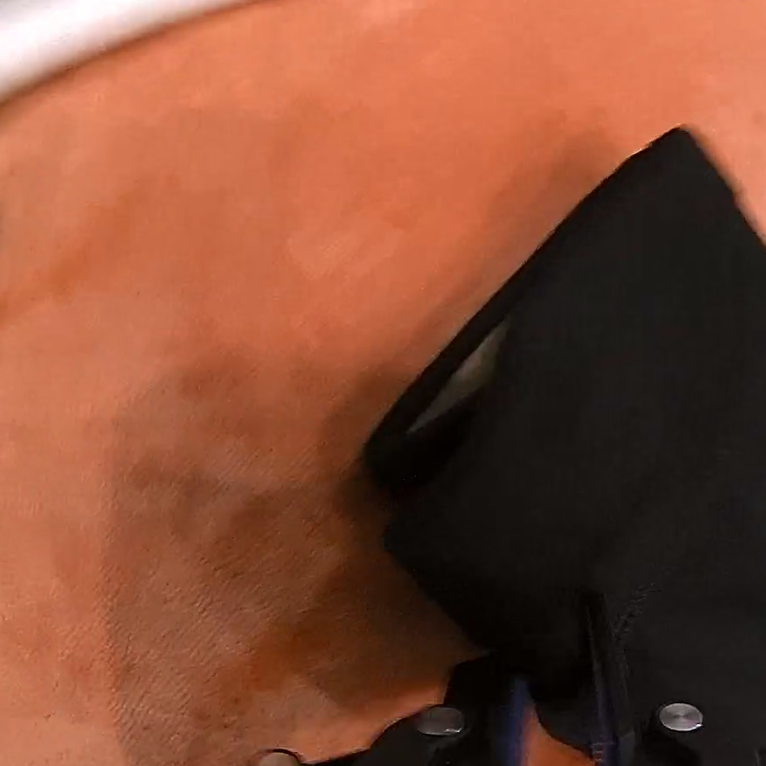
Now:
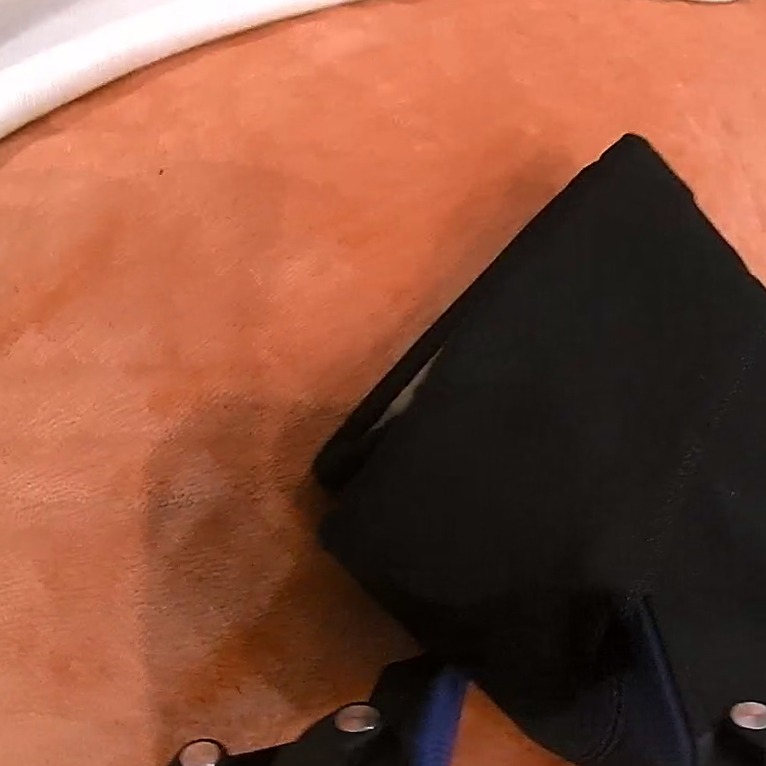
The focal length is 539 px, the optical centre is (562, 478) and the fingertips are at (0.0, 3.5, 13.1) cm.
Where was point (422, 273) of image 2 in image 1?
[466, 255]
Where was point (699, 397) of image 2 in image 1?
[742, 390]
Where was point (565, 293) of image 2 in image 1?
[619, 281]
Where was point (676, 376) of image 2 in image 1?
[721, 369]
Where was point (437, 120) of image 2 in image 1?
[481, 99]
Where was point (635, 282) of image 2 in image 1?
[684, 273]
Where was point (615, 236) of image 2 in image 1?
[665, 226]
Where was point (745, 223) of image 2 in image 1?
out of view
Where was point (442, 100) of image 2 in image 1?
[486, 79]
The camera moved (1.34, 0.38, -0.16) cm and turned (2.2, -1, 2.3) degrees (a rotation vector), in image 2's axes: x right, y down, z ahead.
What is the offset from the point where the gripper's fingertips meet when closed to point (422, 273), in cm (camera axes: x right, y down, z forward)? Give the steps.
Match in image 1: (466, 255)
Lens distortion: too large to triangulate
Estimated depth ~ 13.8 cm
Right of the camera ~ -3.9 cm
Down from the camera ~ -5.7 cm
From the fingertips = (right, down, depth) - fingertips = (-3.9, -5.7, 13.8) - (0.0, 3.5, 13.1) = (-3.9, -9.2, 0.7) cm
Is that point where the fingertips would close? no
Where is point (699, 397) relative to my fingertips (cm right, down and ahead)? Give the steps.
Match in image 1: (742, 390)
Lens distortion: too large to triangulate
Estimated depth ~ 15.4 cm
Right of the camera ~ 4.1 cm
Down from the camera ~ -2.4 cm
From the fingertips = (right, down, depth) - fingertips = (4.1, -2.4, 15.4) - (0.0, 3.5, 13.1) = (4.1, -5.9, 2.3) cm
Is that point where the fingertips would close? no
